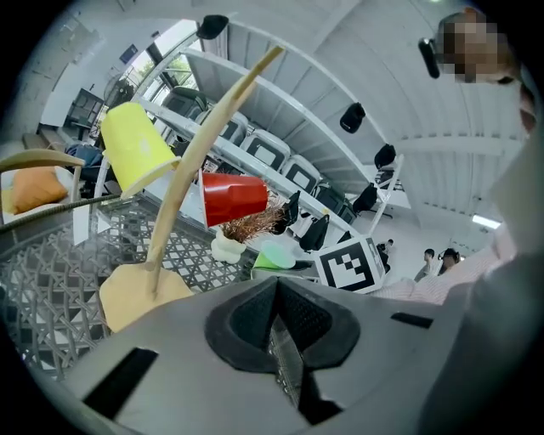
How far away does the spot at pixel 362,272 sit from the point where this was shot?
5 inches.
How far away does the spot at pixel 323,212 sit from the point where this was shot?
31 inches.
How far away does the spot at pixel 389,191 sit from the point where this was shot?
37 inches.
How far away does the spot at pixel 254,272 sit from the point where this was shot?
8 inches.
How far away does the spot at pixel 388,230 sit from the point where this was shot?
129 inches.
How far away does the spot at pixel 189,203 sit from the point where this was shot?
26 inches.
